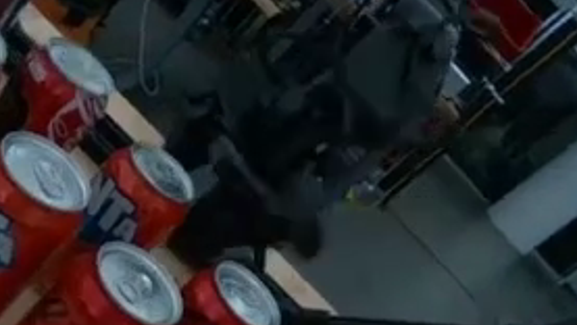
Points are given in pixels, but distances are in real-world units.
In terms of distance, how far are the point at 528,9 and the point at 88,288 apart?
15.343 feet

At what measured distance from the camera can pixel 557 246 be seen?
17.499 feet

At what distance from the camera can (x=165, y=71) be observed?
10.737ft

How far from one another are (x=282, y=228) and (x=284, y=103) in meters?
0.089

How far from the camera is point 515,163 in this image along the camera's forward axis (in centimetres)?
525.0

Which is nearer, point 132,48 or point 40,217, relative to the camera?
point 40,217

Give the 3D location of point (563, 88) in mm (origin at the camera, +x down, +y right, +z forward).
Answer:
(-509, 1944, 5045)

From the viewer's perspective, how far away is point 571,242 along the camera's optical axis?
17.404ft

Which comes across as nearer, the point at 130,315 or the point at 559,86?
the point at 130,315

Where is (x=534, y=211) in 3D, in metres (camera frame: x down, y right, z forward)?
(0.384, 1.854, 5.254)

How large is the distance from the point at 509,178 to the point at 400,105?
506.9cm

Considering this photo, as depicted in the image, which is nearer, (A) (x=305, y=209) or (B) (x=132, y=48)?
(A) (x=305, y=209)

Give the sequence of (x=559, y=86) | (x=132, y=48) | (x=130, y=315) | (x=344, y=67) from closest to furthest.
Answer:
(x=130, y=315), (x=344, y=67), (x=132, y=48), (x=559, y=86)

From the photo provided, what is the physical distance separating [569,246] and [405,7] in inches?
208.51

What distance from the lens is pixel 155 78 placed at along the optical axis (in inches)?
126.24

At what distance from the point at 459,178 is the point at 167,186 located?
16.900ft

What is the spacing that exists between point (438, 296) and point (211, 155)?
394.6cm

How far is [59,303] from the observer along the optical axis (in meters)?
0.326

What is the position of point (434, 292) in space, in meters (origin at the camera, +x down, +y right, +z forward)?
(0.824, 0.911, 4.256)

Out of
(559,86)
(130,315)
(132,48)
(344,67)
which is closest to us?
(130,315)

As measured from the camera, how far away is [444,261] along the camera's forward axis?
4750 mm

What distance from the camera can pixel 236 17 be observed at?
3206 millimetres

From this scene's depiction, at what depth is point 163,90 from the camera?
10.554 ft
